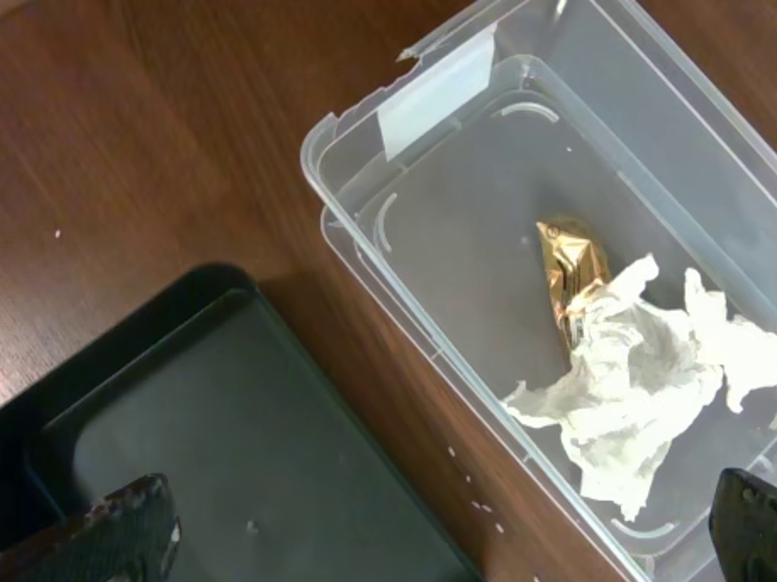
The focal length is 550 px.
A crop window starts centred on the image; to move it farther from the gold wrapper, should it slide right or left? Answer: Left
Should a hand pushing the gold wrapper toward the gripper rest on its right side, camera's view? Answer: Yes
